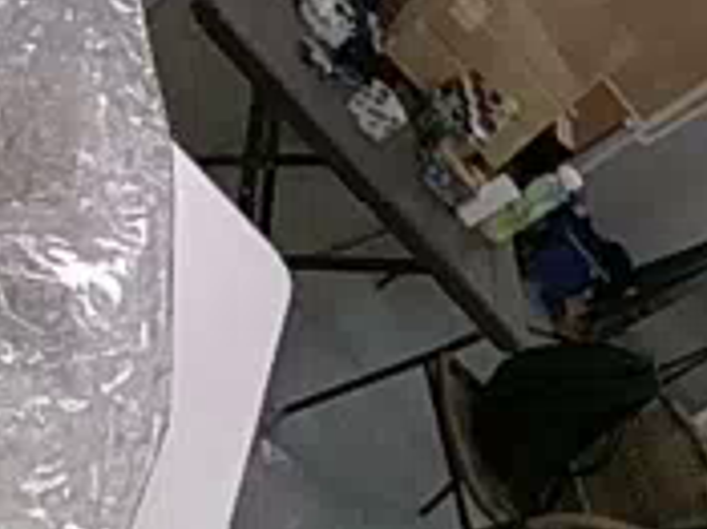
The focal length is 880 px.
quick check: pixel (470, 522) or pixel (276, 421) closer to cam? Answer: pixel (470, 522)
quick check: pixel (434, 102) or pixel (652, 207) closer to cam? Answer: pixel (434, 102)
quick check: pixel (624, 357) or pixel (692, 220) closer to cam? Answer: pixel (624, 357)
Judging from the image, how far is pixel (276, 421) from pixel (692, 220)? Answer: approximately 3.80 m
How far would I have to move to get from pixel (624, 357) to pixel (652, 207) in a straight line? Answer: approximately 3.61 m
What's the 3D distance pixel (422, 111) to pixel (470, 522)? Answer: approximately 0.83 m
